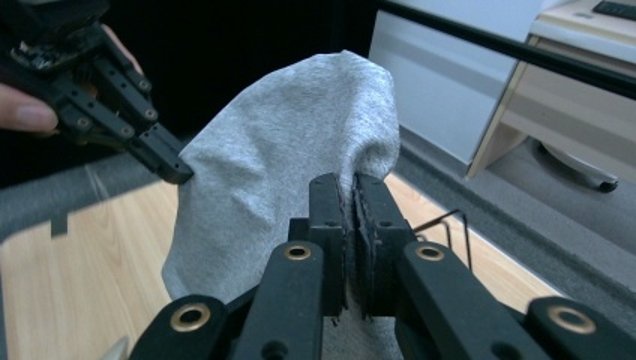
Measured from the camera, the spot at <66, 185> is 1.40m away.
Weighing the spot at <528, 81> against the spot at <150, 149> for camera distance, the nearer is the spot at <150, 149>.
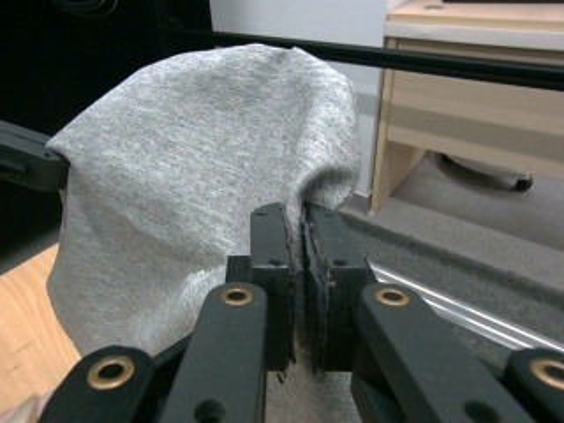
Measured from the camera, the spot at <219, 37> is 1.16m away.
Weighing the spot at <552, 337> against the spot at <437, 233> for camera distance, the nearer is the spot at <552, 337>.
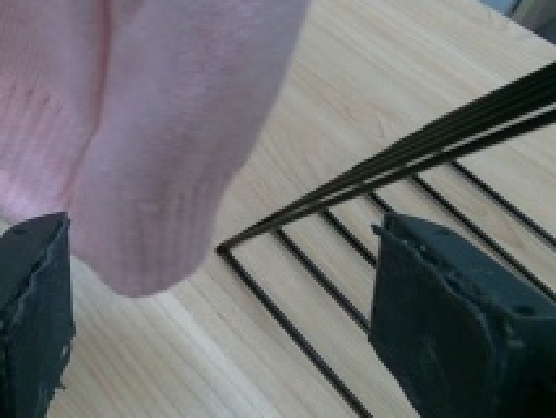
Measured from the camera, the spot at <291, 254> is 0.30m away.
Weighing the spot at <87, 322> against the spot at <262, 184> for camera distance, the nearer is the spot at <87, 322>.
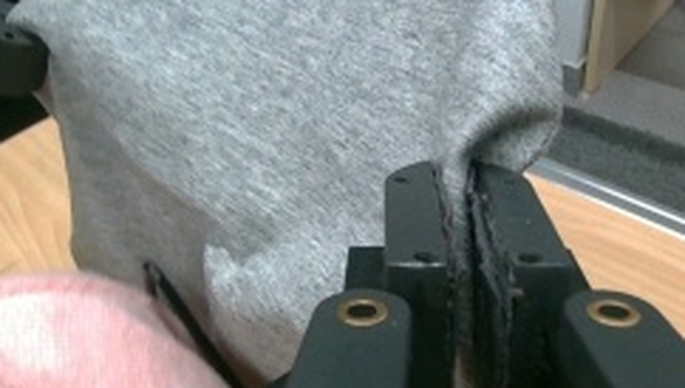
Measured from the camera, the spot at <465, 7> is 0.13m away.
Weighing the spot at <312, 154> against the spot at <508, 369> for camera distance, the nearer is the spot at <508, 369>.
